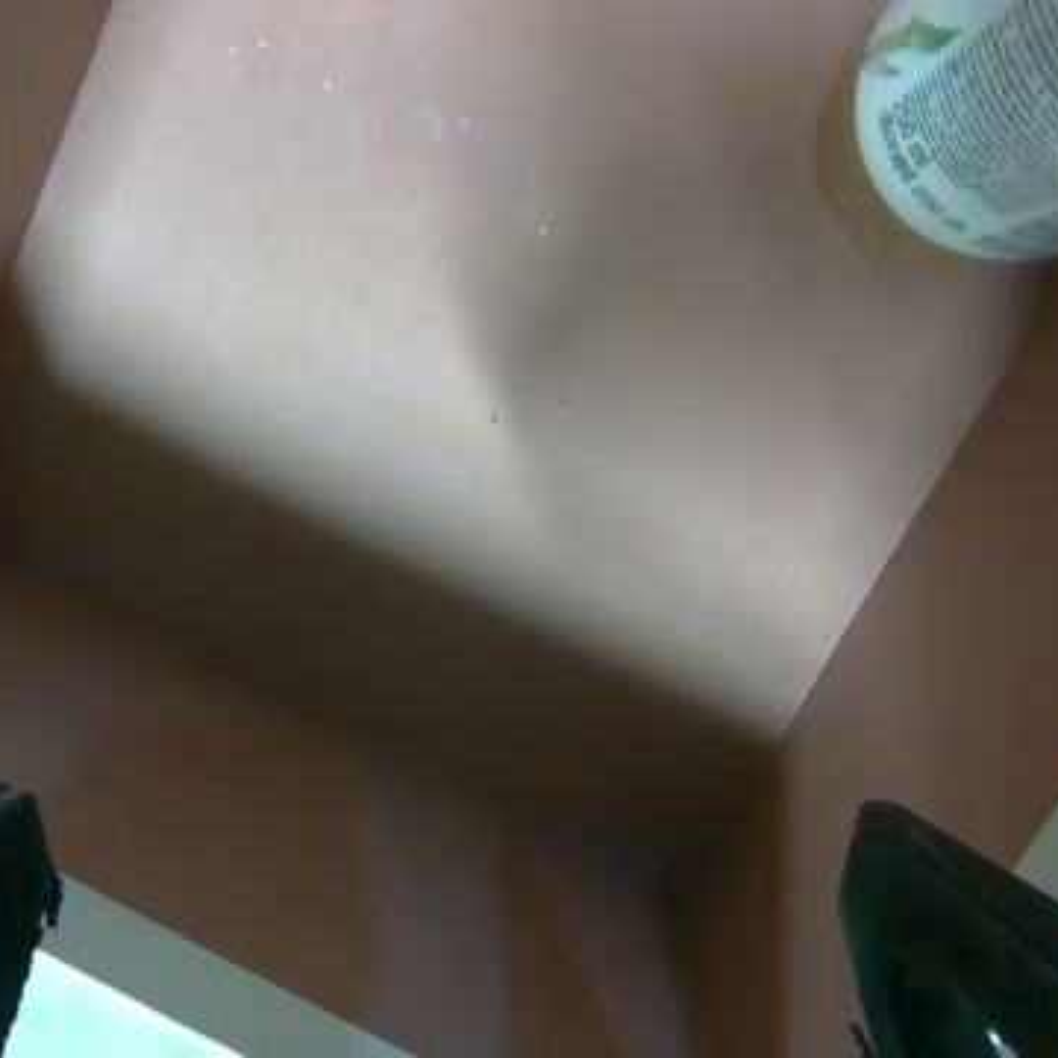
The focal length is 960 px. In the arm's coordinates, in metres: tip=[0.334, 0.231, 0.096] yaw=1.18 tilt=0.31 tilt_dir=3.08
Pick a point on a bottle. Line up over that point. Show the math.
Bottle: pixel (1050, 127)
Going straight down, the gripper lands at: (486, 624)
Offset right in the picture ≈ 0.068 m
Offset up in the picture ≈ 0.079 m
Picture right, in the arm's axes = (cos(yaw), sin(yaw)) = (cos(1.18), sin(1.18)) = (0.381, 0.925)
Picture up, in the arm's axes = (-sin(yaw), cos(yaw)) = (-0.925, 0.381)
Move = offset right × picture right + offset up × picture up = 0.068 × (0.381, 0.925) + 0.079 × (-0.925, 0.381) = (-0.047, 0.093) m
Target = tip + move = (0.334, 0.231) + (-0.047, 0.093) = (0.287, 0.324) m
Length of the move = √((-0.047)² + 0.093²) = 0.104 m
Already lined up (within 0.02 m)? 0.104 ≥ 0.02, so no
